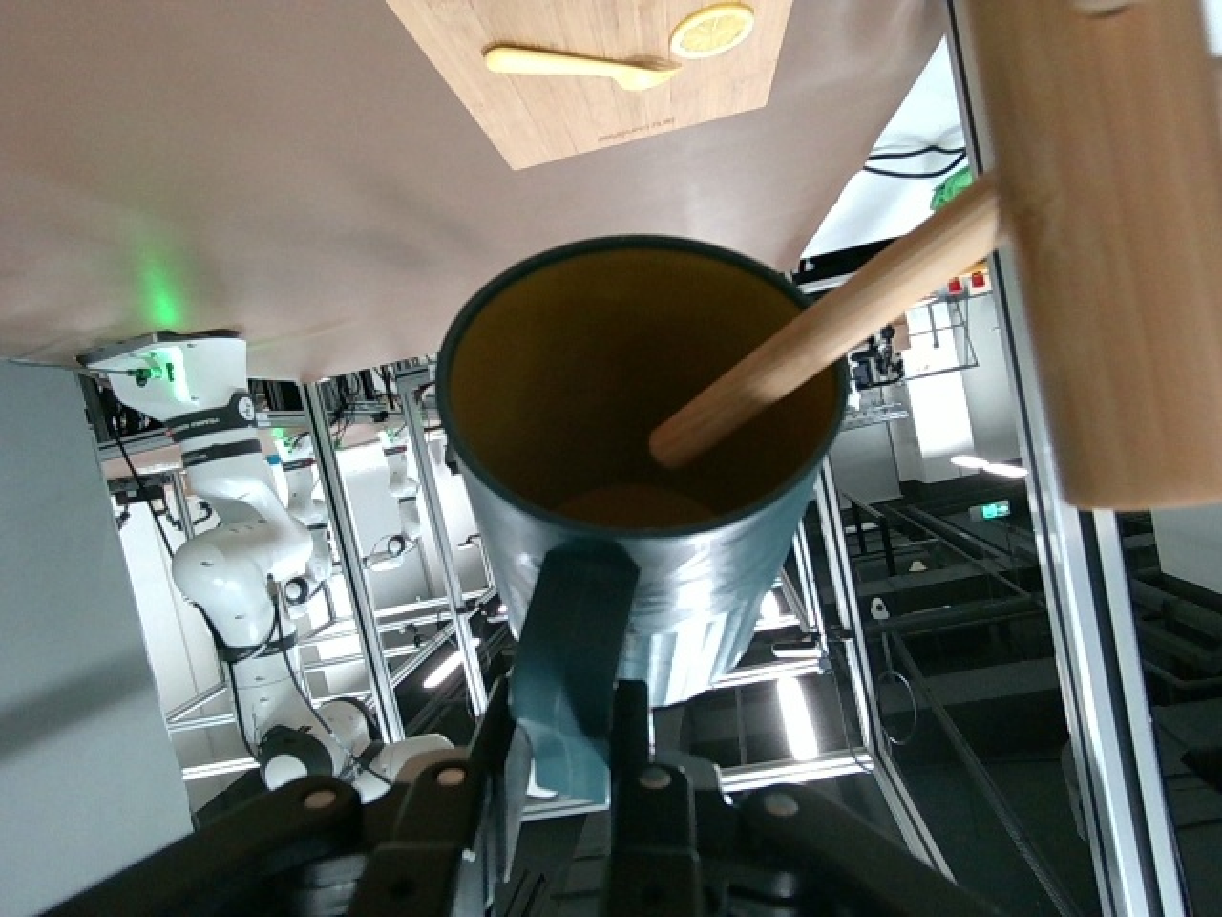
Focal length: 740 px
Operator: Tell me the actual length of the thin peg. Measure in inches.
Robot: 3.1
